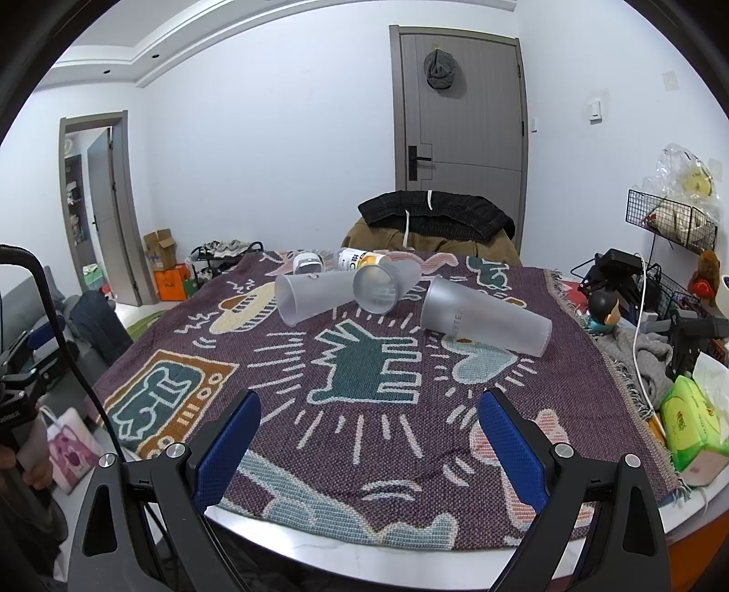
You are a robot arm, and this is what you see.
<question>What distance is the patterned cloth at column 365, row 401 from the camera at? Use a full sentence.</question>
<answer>In camera coordinates, the patterned cloth at column 365, row 401 has a depth of 0.306 m.</answer>
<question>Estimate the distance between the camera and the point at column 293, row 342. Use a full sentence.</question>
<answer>The camera is separated from the point at column 293, row 342 by 0.415 m.</answer>
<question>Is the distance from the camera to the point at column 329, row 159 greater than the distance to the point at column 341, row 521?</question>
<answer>yes</answer>
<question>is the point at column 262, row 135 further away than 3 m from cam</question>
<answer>no</answer>
